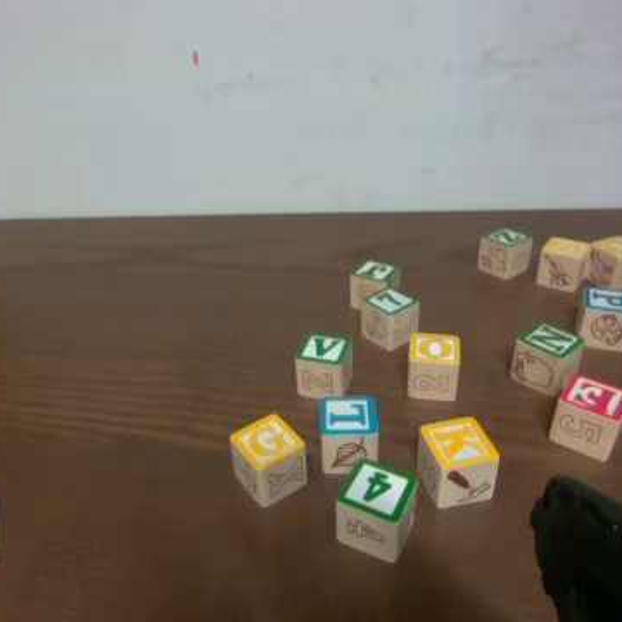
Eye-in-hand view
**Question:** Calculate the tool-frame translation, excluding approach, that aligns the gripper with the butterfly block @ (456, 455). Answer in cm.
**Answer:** Right by 9.7 centimeters, down by 11.1 centimeters

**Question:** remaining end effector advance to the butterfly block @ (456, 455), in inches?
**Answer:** 5.7 inches

